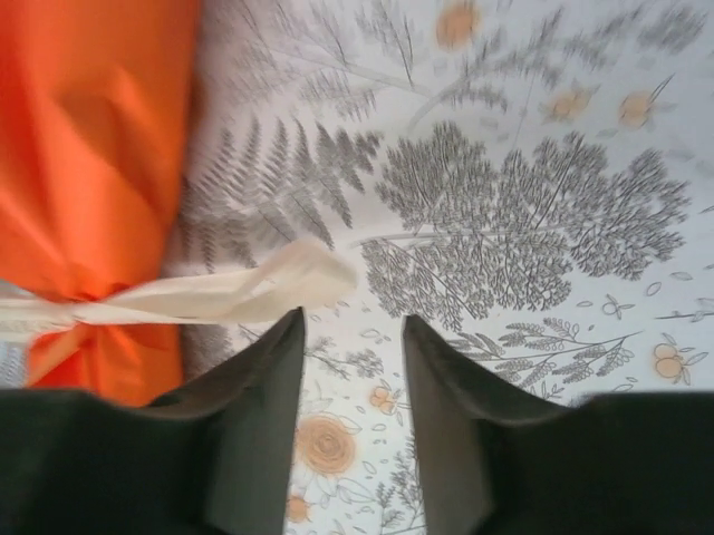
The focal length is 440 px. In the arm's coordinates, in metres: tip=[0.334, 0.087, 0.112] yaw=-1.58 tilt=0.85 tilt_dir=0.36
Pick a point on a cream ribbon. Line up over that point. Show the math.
Cream ribbon: pixel (314, 289)
Going straight down, the gripper lands at: (425, 285)
Gap right in the image ≈ -0.060 m
Gap up in the image ≈ -0.005 m
Image right, in the arm's axes = (cos(yaw), sin(yaw)) = (cos(-1.58), sin(-1.58)) = (-0.009, -1.000)
Image up, in the arm's axes = (-sin(yaw), cos(yaw)) = (1.000, -0.009)
Move = gap right × image right + gap up × image up = -0.060 × (-0.009, -1.000) + (-0.005) × (1.000, -0.009) = (-0.004, 0.060) m
Target = tip + move = (0.334, 0.087) + (-0.004, 0.060) = (0.330, 0.147) m
Distance to move = √((-0.004)² + 0.060²) = 0.060 m
Lined up already (within 0.02 m)? 0.060 ≥ 0.02, so no
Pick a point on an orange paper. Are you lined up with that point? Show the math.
Orange paper: pixel (95, 71)
Going straight down, the gripper lands at: (425, 285)
Gap right in the image ≈ -0.139 m
Gap up in the image ≈ 0.104 m
Image right, in the arm's axes = (cos(yaw), sin(yaw)) = (cos(-1.58), sin(-1.58)) = (-0.009, -1.000)
Image up, in the arm's axes = (-sin(yaw), cos(yaw)) = (1.000, -0.009)
Move = gap right × image right + gap up × image up = -0.139 × (-0.009, -1.000) + 0.104 × (1.000, -0.009) = (0.105, 0.138) m
Target = tip + move = (0.334, 0.087) + (0.105, 0.138) = (0.439, 0.225) m
Distance to move = √(0.105² + 0.138²) = 0.173 m
Lined up (within 0.02 m)? 0.173 ≥ 0.02, so no
